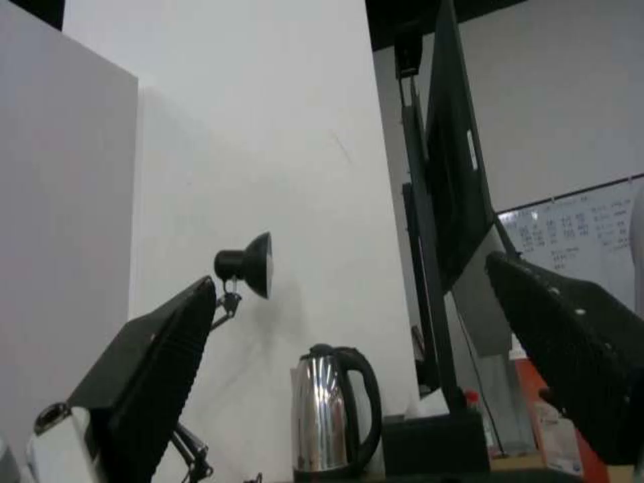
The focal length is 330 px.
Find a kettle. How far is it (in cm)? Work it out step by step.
Pixel: (329, 451)
Edge pixels: (292, 412), (381, 412)
Size in pixels = 381 - 292 = 89 px
Actual size ≈ 19.5 cm
Depth = focal length × actual size / size in pixels = 330 × 19.5 / 89 = 72.3 cm
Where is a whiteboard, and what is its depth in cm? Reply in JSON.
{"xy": [573, 235], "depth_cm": 231.7}
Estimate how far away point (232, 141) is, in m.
0.960
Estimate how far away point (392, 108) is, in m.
3.037
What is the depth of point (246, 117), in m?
0.961
